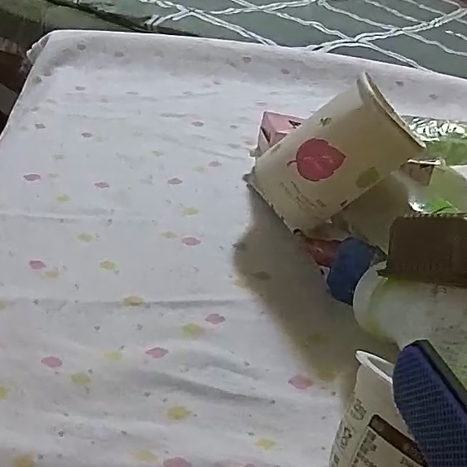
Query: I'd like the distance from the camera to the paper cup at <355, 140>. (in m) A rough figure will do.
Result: 0.25
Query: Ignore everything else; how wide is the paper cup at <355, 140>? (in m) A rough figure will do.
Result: 0.05
